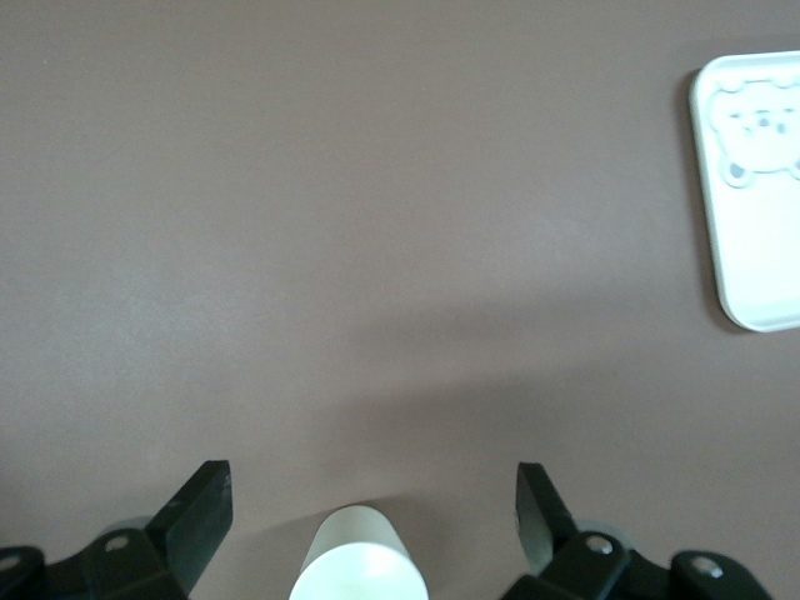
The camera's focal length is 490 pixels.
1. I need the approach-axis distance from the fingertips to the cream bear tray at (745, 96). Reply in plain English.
25.3 centimetres.
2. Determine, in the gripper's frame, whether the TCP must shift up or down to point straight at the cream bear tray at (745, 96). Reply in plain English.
Go up.
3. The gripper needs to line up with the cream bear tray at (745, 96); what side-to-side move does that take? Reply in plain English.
Around 29.2 centimetres right.
